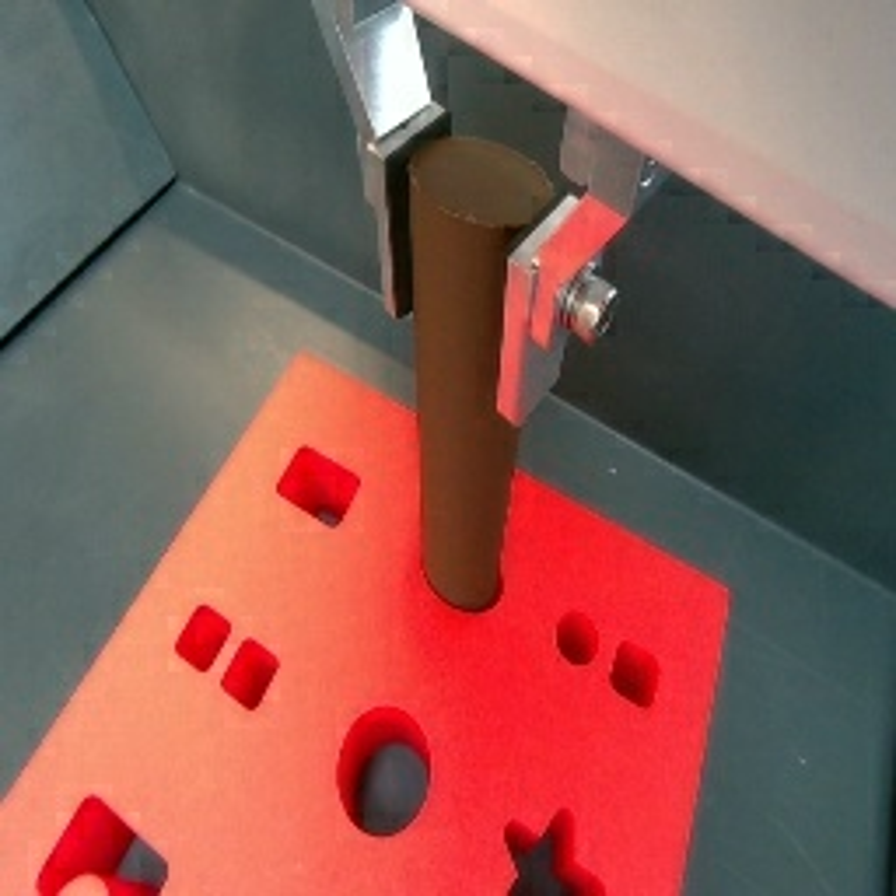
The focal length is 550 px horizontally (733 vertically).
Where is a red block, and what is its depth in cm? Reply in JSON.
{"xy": [295, 631], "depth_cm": 22.7}
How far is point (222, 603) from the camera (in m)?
0.23
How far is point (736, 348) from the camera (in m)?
0.28
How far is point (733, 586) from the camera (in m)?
0.29
